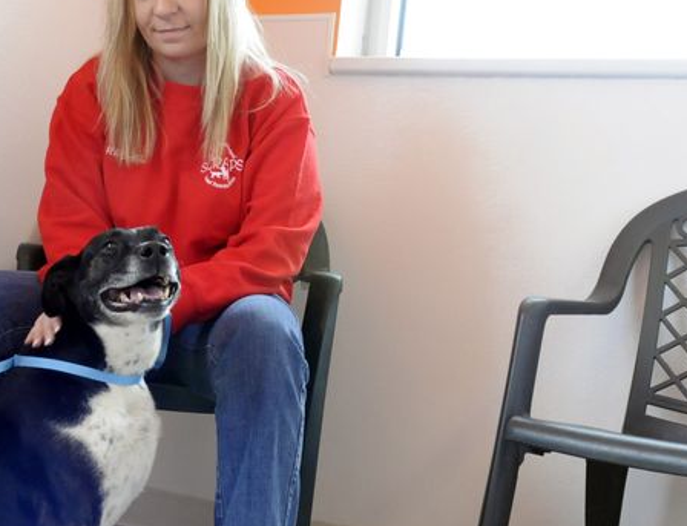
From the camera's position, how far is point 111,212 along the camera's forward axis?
1908 mm

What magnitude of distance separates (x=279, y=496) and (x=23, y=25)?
1.27 metres

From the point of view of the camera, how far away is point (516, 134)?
2.29 m

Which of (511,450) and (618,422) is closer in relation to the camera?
(511,450)

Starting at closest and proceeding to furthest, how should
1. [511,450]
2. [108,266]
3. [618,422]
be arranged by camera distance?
[108,266] → [511,450] → [618,422]

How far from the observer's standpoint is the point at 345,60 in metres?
2.45

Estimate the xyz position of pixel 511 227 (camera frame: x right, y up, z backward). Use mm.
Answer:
(362, 75, -2281)

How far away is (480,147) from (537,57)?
252 mm

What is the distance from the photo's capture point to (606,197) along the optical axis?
2.21m

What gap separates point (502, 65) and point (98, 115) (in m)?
0.89

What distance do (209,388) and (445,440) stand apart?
770mm

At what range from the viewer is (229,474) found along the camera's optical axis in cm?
148

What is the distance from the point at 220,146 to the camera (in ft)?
6.13

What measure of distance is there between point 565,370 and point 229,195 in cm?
83

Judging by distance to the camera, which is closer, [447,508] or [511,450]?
[511,450]

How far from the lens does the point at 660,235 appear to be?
2.10 metres

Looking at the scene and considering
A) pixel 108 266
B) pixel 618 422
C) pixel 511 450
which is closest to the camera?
pixel 108 266

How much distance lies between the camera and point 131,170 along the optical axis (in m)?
1.89

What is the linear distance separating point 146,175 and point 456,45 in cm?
104

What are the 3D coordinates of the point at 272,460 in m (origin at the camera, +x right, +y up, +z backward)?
(-0.10, -0.28, -1.47)

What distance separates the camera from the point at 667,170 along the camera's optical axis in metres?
2.18

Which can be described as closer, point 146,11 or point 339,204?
point 146,11

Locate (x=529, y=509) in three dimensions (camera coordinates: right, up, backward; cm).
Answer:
(40, -53, -222)
